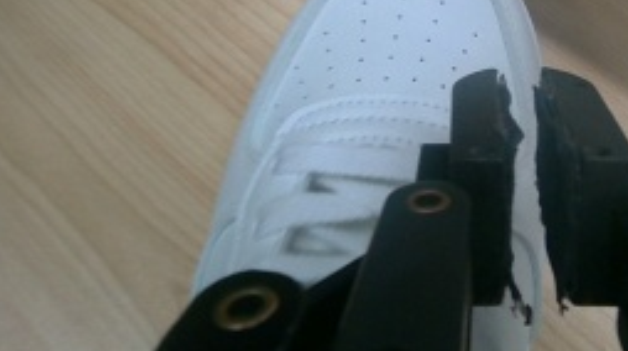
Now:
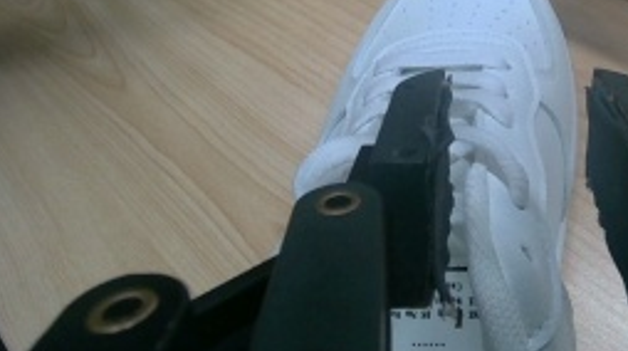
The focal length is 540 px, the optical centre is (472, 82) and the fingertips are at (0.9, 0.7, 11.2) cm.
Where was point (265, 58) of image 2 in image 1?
[155, 37]
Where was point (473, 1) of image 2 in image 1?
[423, 30]
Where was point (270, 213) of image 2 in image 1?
[166, 267]
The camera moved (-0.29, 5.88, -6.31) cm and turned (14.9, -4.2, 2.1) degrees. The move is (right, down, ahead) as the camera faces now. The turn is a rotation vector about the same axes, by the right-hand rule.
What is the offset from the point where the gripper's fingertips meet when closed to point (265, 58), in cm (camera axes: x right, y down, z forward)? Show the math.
Match in image 1: (155, 37)
Lens distortion: small
Without the rotation = (155, 37) rotated by (-14.9, 4.2, -2.1) degrees = (203, 188)
Parallax in y = 188 − 58 = 130 px
Pixels from centre = 188 − 82 = 106 px
Depth = (focal length × move down − pixels from centre × move ahead) / parallax = (540 × 5.88 − 106 × (-6.31)) / 130 = (3175.2 − (-668.86)) / 130 = 3844.06 / 130 = 29.6 cm
Right of the camera = (x − centre x) × depth / focal length = (265 − 472) × 29.6 / 540 = -11.3 cm
Down from the camera = (y − centre y) × depth / focal length = (58 − 82) × 29.6 / 540 = -1.3 cm
From the fingertips = (right, down, depth) − fingertips = (-11.3, -1.3, 29.6) − (0.9, 0.7, 11.2) = (-12.2, -2.0, 18.4) cm
Is that point where the fingertips would close? no
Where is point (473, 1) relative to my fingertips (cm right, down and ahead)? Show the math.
Match in image 1: (423, 30)
Lens distortion: small
Without the rotation = (423, 30) rotated by (-14.9, 4.2, -2.1) degrees = (463, 172)
Parallax in y = 172 − 1 = 171 px
Pixels from centre = 172 − 82 = 90 px
Depth = (focal length × move down − pixels from centre × move ahead) / parallax = (540 × 5.88 − 90 × (-6.31)) / 171 = (3175.2 − (-567.9)) / 171 = 3743.1 / 171 = 21.9 cm
Right of the camera = (x − centre x) × depth / focal length = (473 − 472) × 21.9 / 540 = 0.0 cm
Down from the camera = (y − centre y) × depth / focal length = (1 − 82) × 21.9 / 540 = -3.3 cm
From the fingertips = (right, down, depth) − fingertips = (0.0, -3.3, 21.9) − (0.9, 0.7, 11.2) = (-0.9, -4.0, 10.7) cm
Is that point where the fingertips would close? no
